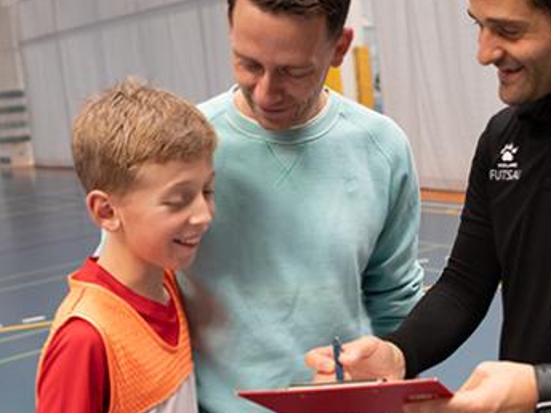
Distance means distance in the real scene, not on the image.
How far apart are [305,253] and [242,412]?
1.13ft

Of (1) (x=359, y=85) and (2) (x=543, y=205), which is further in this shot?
(1) (x=359, y=85)

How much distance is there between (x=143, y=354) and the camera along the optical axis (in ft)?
4.90

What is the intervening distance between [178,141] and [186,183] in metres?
0.08

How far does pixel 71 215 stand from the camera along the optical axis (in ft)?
42.1

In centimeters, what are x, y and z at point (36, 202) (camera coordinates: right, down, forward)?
(-419, -6, 1498)

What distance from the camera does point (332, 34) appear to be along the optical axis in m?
1.56

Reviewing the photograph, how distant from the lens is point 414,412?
1.19 m

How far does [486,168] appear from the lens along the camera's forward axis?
161 centimetres

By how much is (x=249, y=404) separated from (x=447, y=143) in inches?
379

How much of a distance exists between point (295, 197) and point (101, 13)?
1776 centimetres

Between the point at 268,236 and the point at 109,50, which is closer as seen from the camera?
the point at 268,236

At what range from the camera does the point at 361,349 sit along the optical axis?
1525mm

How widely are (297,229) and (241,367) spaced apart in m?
0.30

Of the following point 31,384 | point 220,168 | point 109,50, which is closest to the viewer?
point 220,168

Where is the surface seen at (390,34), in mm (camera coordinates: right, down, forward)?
(1614, -2418, 11459)

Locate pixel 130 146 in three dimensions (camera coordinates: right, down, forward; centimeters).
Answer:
(-26, -11, 151)

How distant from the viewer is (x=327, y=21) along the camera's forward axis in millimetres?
1530

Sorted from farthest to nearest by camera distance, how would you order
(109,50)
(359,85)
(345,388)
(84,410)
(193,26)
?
(109,50), (193,26), (359,85), (84,410), (345,388)

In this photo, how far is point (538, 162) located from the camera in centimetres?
144

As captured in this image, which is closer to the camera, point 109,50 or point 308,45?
point 308,45

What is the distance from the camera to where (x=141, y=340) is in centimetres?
150

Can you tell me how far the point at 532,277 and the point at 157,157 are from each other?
2.34 feet
